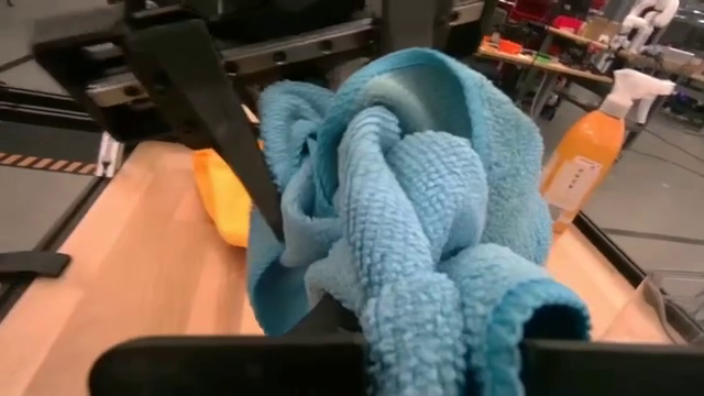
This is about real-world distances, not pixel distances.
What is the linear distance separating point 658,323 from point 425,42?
0.368m

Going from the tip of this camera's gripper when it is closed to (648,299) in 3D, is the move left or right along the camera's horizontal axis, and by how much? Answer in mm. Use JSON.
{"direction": "right", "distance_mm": 275}

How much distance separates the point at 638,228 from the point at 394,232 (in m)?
3.026

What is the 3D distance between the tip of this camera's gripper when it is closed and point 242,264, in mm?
305

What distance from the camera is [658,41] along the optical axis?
2897 millimetres

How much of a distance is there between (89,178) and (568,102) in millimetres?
4303

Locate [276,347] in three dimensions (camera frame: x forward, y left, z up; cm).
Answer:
(3.5, 0.8, -1.4)

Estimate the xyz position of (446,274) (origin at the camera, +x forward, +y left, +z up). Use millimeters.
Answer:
(69, -18, -14)

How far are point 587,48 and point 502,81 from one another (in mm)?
735

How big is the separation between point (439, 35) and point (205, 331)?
0.296 meters

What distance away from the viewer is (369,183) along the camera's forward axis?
0.075 m

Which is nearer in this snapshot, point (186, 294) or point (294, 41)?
point (294, 41)

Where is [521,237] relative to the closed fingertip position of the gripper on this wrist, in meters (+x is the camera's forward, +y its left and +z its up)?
(-0.015, -0.034, 0.009)

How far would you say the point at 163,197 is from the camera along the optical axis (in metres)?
0.437

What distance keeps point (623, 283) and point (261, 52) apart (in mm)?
587

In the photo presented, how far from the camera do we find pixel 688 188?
10.402 feet

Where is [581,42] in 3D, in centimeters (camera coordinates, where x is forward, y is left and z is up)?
(306.2, -197.3, 137.6)

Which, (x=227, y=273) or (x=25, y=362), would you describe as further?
(x=227, y=273)

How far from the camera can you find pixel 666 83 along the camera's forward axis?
0.433m

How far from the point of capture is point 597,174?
51.2cm

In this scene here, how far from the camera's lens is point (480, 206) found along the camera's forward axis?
81mm

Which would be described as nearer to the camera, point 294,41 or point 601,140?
point 294,41

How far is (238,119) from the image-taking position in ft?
0.375

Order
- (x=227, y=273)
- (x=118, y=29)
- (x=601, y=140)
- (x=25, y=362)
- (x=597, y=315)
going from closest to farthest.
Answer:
(x=118, y=29) → (x=25, y=362) → (x=227, y=273) → (x=597, y=315) → (x=601, y=140)

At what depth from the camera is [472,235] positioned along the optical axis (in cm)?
8.0

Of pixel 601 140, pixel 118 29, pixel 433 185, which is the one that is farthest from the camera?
pixel 601 140

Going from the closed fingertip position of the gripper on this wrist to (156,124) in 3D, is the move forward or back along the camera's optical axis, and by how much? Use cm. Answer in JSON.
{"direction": "forward", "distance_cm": 3.1}
